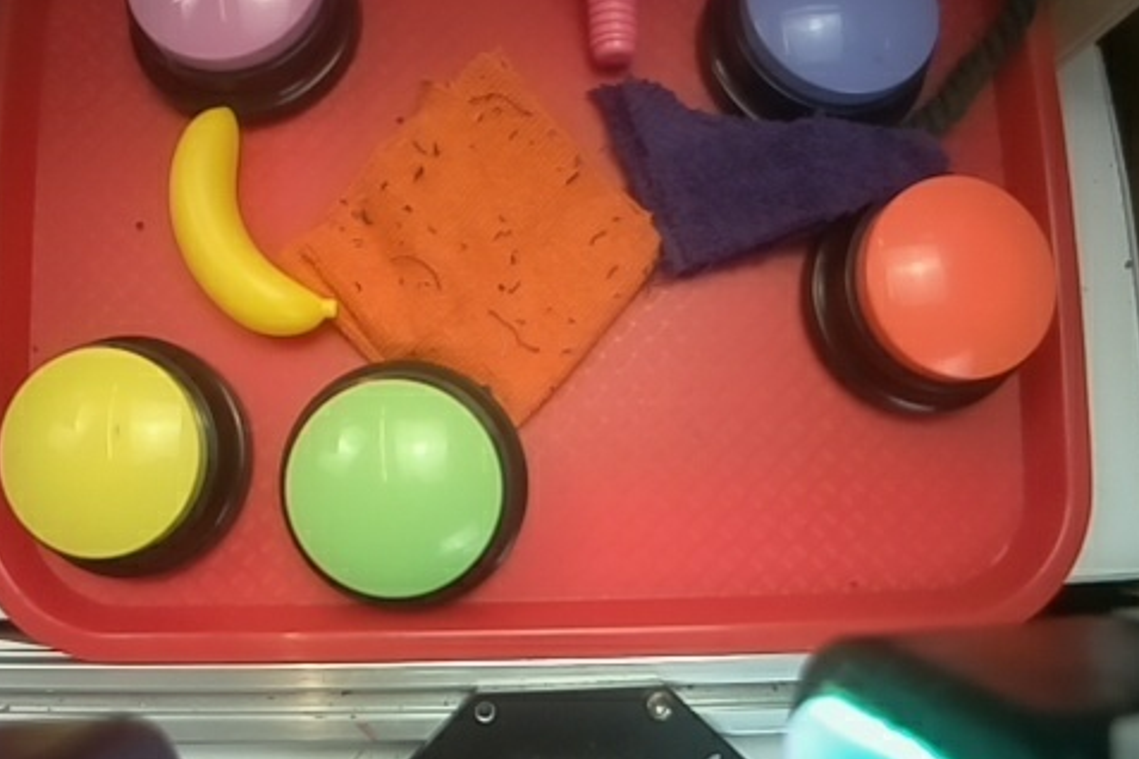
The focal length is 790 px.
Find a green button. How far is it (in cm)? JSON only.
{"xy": [399, 485], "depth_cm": 25.1}
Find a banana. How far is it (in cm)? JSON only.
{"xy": [228, 230], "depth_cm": 26.9}
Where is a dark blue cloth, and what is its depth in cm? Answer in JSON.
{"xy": [758, 165], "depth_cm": 27.2}
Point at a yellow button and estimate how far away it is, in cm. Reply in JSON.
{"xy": [111, 449], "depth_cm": 25.9}
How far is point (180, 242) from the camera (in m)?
0.272
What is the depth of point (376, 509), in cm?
25.1
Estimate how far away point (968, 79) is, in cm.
28.2
